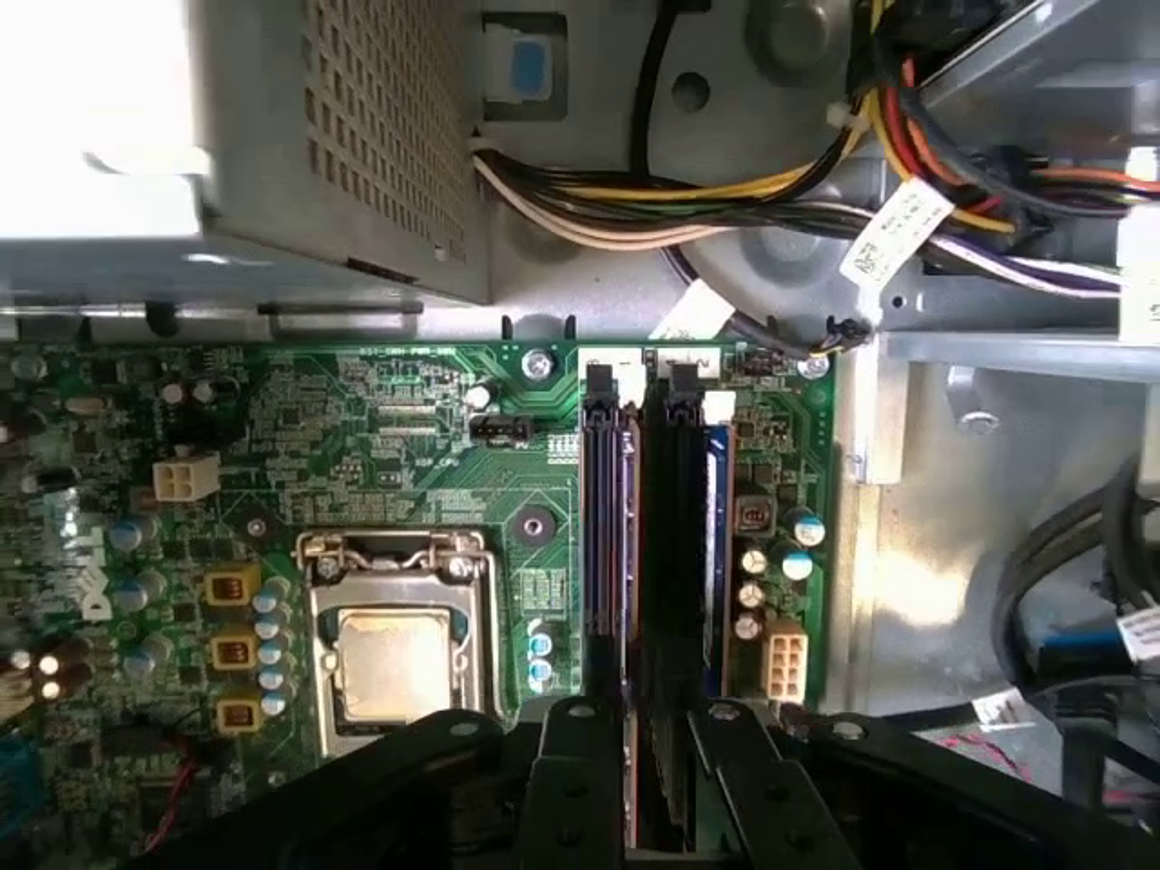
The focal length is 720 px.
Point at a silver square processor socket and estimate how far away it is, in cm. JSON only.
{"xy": [392, 678], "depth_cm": 19.6}
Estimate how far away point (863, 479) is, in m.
0.20
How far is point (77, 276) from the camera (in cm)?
7.9
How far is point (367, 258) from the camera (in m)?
0.08
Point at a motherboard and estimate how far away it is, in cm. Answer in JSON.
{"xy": [276, 553], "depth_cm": 19.5}
